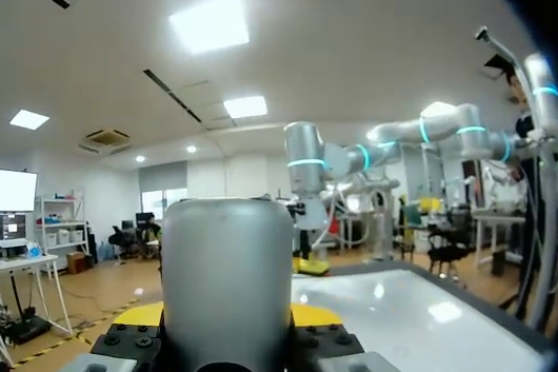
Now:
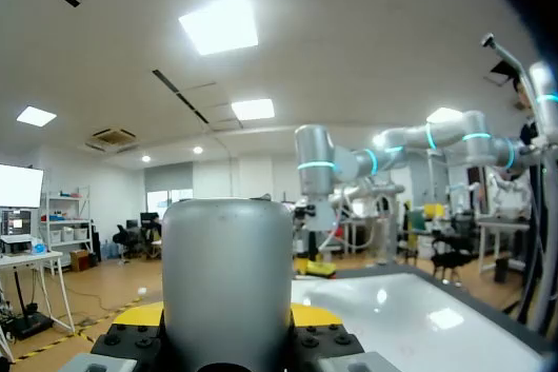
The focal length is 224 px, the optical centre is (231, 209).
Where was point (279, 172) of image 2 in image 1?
[273, 169]
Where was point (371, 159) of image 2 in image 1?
[363, 155]
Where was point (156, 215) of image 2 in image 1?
[151, 215]
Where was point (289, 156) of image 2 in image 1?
[282, 153]
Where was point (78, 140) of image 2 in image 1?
[71, 142]
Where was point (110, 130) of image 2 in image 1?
[103, 131]
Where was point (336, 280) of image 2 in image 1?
[330, 278]
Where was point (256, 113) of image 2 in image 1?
[249, 110]
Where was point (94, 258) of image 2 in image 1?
[90, 260]
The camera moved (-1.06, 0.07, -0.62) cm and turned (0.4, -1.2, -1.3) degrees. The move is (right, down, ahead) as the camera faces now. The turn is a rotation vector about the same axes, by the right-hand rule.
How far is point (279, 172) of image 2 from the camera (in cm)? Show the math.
In image 1: (273, 169)
Lens distortion: small
Corrected for the turn = (273, 169) rotated by (-0.4, 1.2, 1.3) degrees = (279, 171)
Parallax in y = 171 - 172 = -1 px, too small to triangulate
Depth ≈ 493.8 cm
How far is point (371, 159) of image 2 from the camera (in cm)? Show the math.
In image 1: (363, 155)
Lens distortion: too large to triangulate
Depth ≈ 66.0 cm
